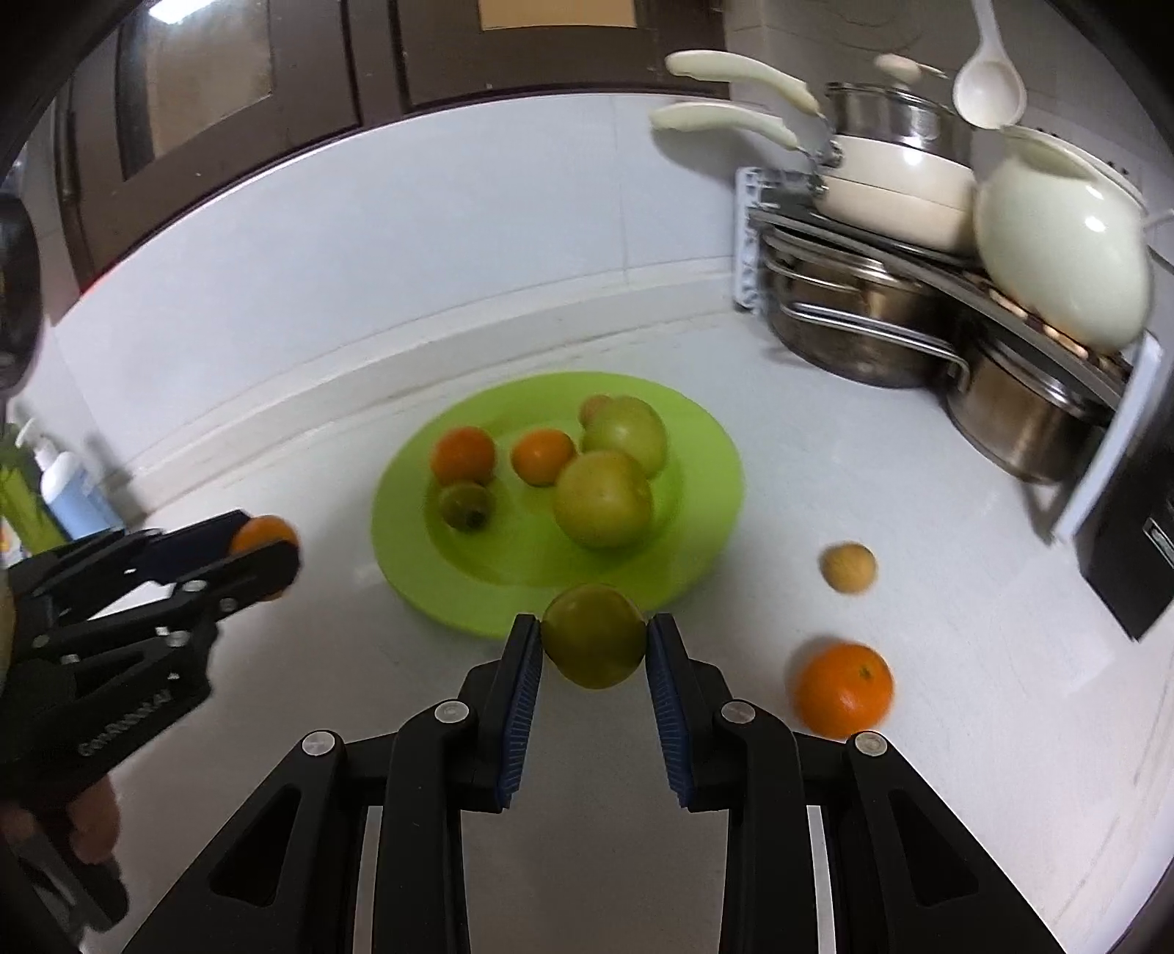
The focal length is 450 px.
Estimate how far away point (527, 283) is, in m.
0.385
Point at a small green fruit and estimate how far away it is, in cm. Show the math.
Location: (594, 646)
Endpoints: (560, 595), (630, 675)
Apparent size = sqrt((630 - 560)^2 + (675 - 595)^2) = 106 px
Physical size: about 2.9 cm
Depth = focal length * physical size / apparent size = 450 * 2.9 / 106 = 12.3 cm
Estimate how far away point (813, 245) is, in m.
0.293
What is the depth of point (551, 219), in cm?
35.1
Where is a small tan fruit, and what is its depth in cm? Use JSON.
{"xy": [847, 567], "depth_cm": 19.7}
